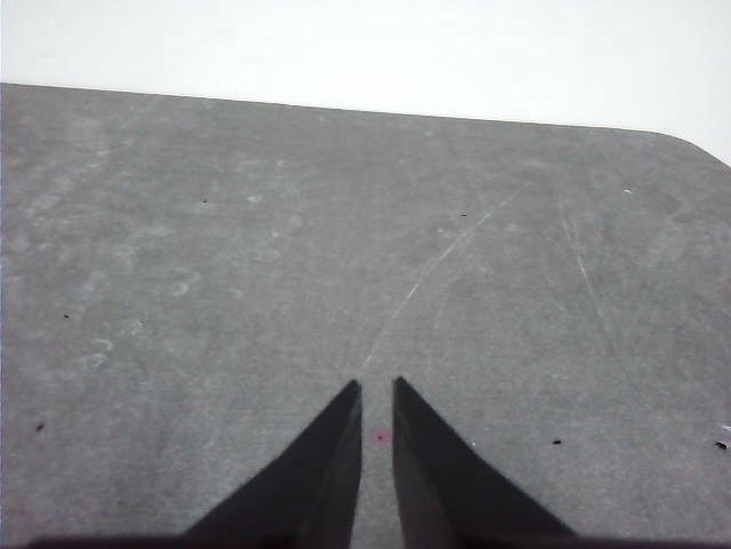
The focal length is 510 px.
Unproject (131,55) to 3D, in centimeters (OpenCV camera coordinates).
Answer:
(-29.1, -26.1, 62.0)

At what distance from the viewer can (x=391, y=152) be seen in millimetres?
571

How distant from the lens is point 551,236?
442 mm

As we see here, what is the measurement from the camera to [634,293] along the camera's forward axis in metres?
0.38

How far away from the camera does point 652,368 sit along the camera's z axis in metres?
0.32

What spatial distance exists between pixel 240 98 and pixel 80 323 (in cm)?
43.6

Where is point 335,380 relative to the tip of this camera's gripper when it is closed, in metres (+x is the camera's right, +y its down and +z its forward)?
(-0.023, 0.029, 0.158)

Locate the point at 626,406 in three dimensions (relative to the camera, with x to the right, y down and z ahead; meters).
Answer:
(0.139, 0.074, 0.286)

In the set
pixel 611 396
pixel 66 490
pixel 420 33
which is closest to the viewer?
pixel 66 490

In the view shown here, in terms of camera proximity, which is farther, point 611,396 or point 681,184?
point 681,184

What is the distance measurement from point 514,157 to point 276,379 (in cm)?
42.7

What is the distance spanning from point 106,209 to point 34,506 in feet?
0.84

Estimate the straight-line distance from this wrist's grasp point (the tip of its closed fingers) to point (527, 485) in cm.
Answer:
15.1

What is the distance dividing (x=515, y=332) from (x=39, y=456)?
26.2cm

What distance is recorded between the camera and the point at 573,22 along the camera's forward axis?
614 mm

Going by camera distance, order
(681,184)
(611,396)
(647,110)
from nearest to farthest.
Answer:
(611,396) → (681,184) → (647,110)

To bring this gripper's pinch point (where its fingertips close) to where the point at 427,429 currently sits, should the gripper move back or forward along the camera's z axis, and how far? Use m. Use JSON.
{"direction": "back", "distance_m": 0.028}

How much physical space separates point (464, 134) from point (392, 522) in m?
0.52

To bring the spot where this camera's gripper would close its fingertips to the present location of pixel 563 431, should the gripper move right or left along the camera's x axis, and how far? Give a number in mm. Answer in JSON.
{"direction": "right", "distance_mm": 97}

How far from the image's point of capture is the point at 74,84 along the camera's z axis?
0.64m

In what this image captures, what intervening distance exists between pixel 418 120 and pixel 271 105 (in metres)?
0.19

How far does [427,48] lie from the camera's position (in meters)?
0.63

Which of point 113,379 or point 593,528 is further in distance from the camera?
point 113,379

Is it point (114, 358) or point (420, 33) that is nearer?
point (114, 358)

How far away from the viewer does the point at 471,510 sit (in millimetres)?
71

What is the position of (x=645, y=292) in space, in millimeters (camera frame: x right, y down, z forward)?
(201, 14, 384)

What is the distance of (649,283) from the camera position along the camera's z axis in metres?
0.40
